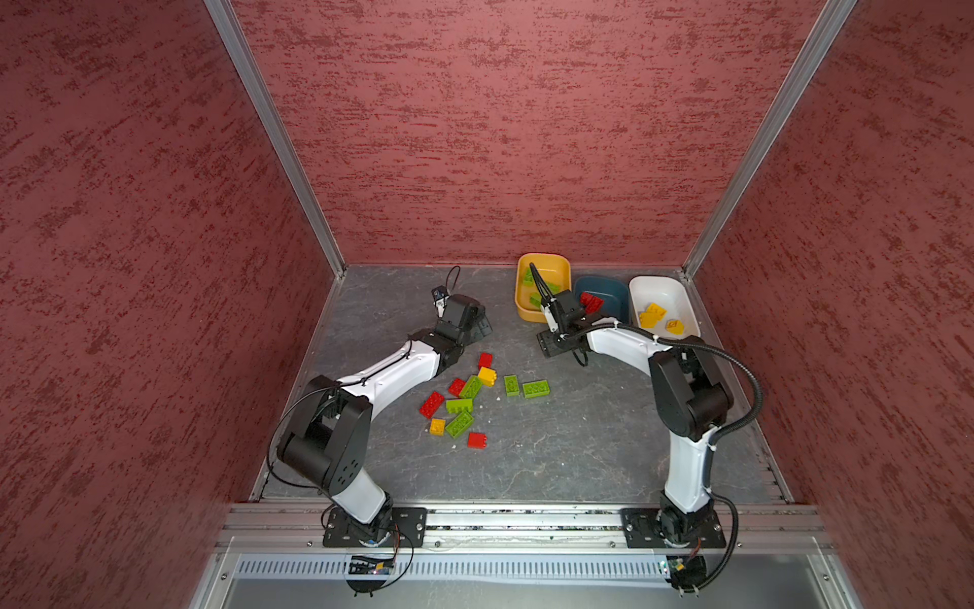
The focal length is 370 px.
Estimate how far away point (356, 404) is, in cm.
46.0
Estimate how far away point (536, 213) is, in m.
1.103
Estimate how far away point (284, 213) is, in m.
0.962
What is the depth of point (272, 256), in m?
0.906
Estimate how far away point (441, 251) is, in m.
1.230
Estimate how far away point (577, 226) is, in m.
1.136
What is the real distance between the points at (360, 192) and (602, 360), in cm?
83.4
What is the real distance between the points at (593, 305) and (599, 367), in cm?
19.6
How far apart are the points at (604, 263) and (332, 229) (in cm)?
90.9
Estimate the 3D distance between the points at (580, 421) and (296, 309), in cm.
83.0
